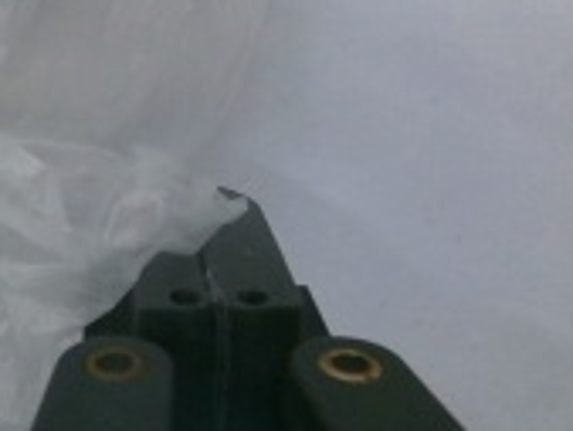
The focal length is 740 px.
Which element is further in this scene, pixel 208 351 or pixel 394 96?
pixel 394 96

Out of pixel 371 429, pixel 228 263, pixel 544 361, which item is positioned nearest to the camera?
pixel 371 429

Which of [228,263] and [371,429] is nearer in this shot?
[371,429]

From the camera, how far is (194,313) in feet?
0.265

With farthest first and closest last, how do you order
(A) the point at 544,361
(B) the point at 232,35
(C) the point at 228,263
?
1. (B) the point at 232,35
2. (A) the point at 544,361
3. (C) the point at 228,263

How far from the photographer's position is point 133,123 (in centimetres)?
14.4

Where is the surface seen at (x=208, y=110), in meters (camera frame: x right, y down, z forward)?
(-0.016, -0.021, 0.147)

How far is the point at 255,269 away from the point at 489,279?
59 mm

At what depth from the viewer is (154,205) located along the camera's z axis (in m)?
0.109

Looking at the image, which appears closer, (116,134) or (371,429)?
(371,429)

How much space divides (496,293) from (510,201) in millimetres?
18

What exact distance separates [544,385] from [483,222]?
29 millimetres

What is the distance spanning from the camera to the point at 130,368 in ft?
0.237

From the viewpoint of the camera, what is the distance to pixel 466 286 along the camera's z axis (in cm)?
13.4

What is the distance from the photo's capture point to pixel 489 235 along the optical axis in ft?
0.456

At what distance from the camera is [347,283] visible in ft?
0.438

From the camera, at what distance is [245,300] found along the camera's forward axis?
0.085 m

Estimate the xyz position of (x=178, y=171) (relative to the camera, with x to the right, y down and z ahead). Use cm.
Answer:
(-1.9, -0.8, 12.7)

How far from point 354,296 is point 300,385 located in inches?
2.47

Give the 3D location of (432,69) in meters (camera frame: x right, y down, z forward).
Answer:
(0.028, -0.029, 0.157)

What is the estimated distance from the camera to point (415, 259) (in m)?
0.136
